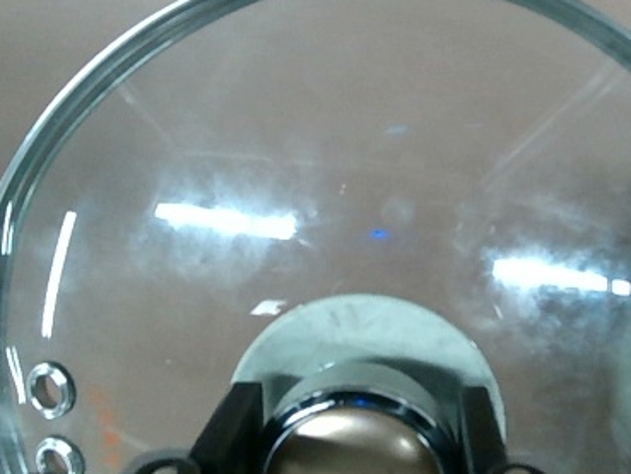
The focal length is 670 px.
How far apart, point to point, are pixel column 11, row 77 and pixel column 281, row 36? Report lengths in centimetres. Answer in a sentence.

The 3D distance between pixel column 11, row 77 and pixel column 281, row 36 comes to 40.2 centimetres.

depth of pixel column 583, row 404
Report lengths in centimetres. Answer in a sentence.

The picture puts pixel column 583, row 404 at a depth of 20.8 centimetres.

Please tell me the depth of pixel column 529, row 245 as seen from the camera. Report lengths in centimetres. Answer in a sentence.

The z-distance from the camera to pixel column 529, row 245 is 20.7 centimetres.

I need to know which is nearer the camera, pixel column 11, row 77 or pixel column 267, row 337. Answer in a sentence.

Comparing pixel column 11, row 77 and pixel column 267, row 337, the smaller distance from the camera belongs to pixel column 267, row 337.

